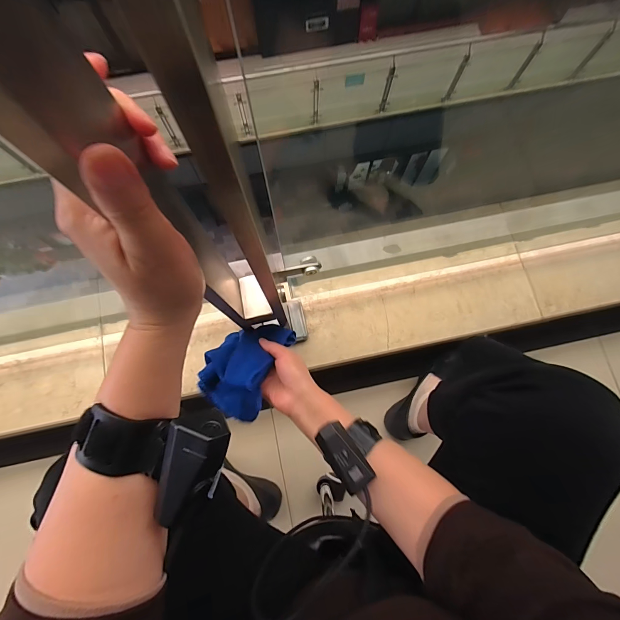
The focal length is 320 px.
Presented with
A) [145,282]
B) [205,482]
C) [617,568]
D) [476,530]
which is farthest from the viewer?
[617,568]

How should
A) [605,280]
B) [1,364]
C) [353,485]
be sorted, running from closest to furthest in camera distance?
[353,485] < [1,364] < [605,280]

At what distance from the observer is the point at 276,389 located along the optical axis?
42.9 centimetres

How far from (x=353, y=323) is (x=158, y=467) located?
0.493 metres

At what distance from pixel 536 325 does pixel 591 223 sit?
0.406 metres

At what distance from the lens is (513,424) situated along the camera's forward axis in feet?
1.066

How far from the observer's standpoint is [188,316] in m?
0.208

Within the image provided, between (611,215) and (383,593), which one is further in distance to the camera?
(611,215)

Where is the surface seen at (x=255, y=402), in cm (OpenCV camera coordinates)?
(-7.0, 12.0, 41.8)

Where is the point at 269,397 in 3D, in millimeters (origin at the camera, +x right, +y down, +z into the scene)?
(-54, 115, 428)

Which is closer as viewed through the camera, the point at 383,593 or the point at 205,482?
the point at 205,482

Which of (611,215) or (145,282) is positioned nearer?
(145,282)

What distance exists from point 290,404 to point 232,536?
18.1cm

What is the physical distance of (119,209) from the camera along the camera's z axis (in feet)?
0.443

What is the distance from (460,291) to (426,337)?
0.404 feet

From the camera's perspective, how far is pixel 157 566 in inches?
8.77

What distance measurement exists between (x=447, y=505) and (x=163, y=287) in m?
0.330

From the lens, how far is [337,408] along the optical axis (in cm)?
40.4

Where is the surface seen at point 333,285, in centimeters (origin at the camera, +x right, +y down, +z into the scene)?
(4.9, -5.2, 67.4)

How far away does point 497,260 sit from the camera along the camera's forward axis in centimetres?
69.1

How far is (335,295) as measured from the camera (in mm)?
669

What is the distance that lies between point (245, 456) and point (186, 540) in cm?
34.9

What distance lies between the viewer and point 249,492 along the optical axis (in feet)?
2.016
